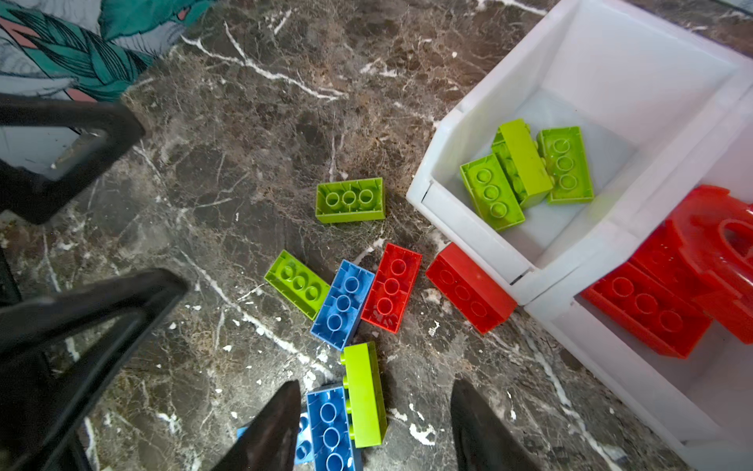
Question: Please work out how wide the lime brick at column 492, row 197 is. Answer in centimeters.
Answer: 3.2 cm.

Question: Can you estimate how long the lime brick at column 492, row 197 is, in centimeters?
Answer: 6.3 cm.

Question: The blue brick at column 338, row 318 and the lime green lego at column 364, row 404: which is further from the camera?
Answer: The blue brick.

